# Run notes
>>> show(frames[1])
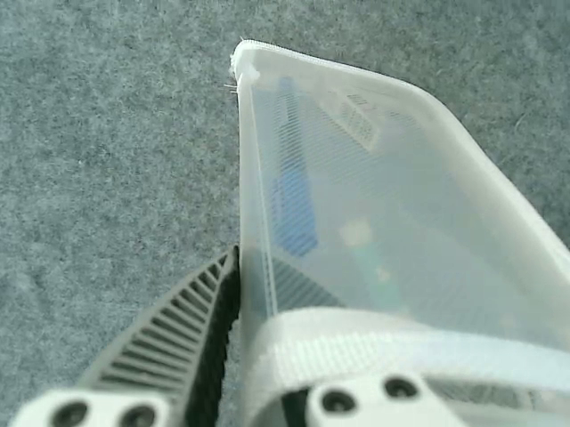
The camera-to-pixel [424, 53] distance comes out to 0.246 m.
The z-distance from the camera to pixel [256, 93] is 0.231 m.
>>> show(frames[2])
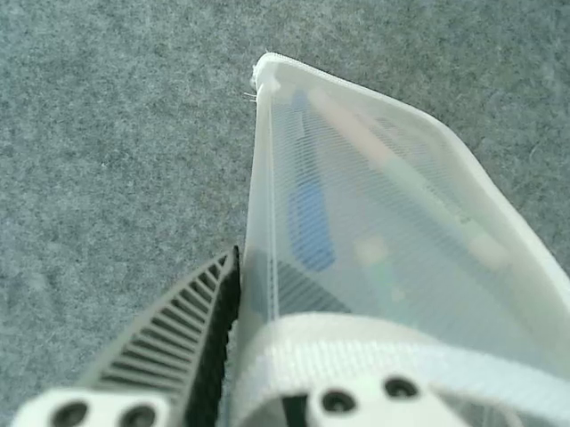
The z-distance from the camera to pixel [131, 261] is 0.229 m.
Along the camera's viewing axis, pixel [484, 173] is 0.256 m out.
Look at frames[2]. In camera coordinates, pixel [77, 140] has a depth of 0.224 m.
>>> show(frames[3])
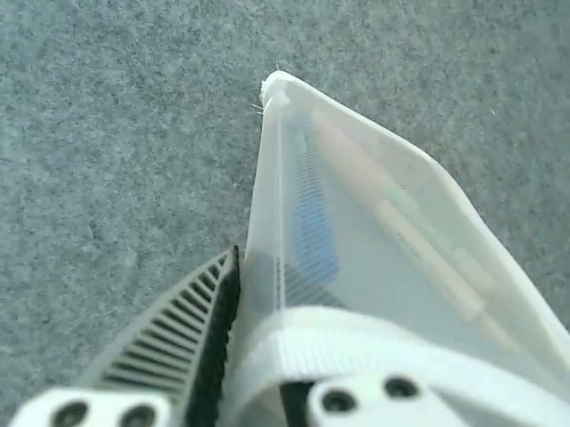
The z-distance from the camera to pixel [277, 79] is 0.240 m.
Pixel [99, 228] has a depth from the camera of 0.221 m.
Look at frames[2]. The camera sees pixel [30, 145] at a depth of 0.221 m.
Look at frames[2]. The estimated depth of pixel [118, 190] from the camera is 0.228 m.
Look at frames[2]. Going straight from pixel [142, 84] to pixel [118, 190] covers 0.062 m.
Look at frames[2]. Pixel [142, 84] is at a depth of 0.229 m.
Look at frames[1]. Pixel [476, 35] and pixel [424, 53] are 0.036 m apart.
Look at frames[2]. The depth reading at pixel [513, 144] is 0.260 m.
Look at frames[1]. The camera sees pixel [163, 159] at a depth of 0.229 m.
